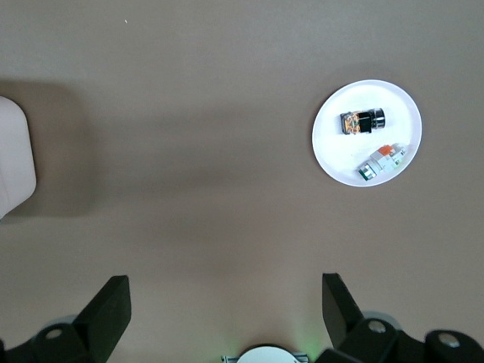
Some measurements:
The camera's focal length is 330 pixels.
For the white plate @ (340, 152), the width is 19 centimetres.
